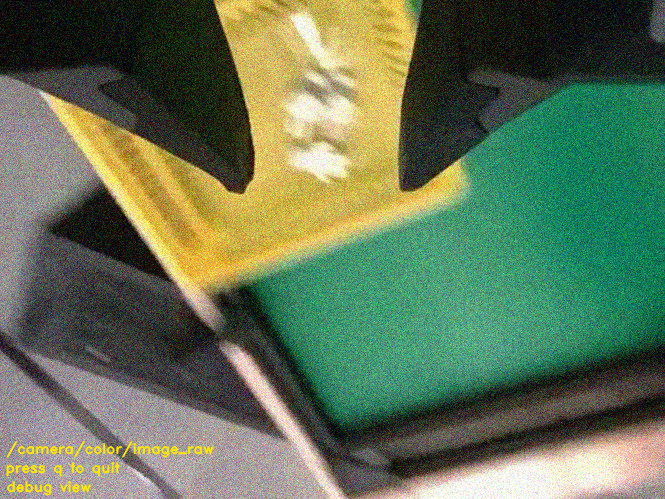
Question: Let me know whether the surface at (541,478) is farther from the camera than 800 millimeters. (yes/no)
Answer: no

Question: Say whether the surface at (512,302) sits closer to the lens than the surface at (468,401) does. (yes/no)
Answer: yes

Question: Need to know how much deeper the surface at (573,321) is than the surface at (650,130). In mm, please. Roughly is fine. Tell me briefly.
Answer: About 71 millimeters.

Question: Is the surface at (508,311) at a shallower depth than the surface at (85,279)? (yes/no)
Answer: yes

